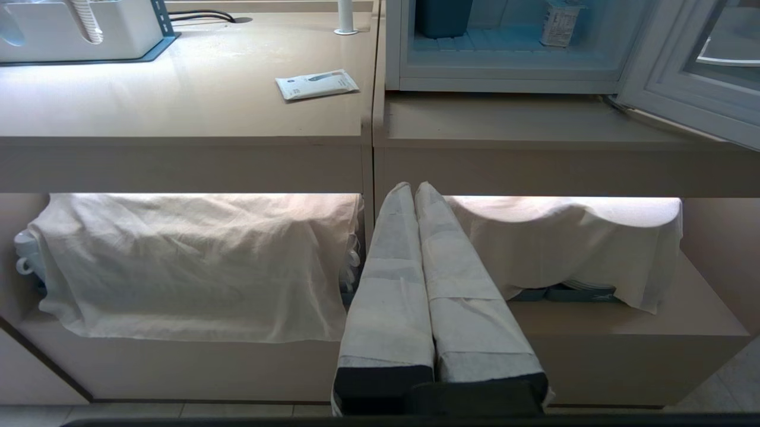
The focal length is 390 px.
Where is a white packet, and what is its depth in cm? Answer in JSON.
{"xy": [325, 83], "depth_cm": 63.9}
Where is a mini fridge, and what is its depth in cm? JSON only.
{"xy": [663, 54], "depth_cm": 49.7}
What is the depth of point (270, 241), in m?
0.817
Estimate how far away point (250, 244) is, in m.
0.823
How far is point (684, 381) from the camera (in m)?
0.998
